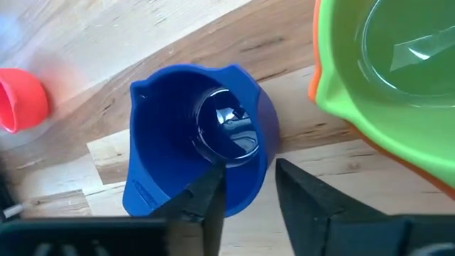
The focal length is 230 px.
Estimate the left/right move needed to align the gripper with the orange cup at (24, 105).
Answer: left by 198 millimeters
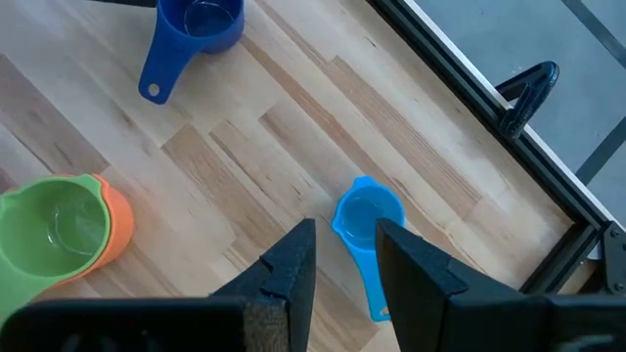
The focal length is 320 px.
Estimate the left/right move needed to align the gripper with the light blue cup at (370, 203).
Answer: right by 38 millimeters
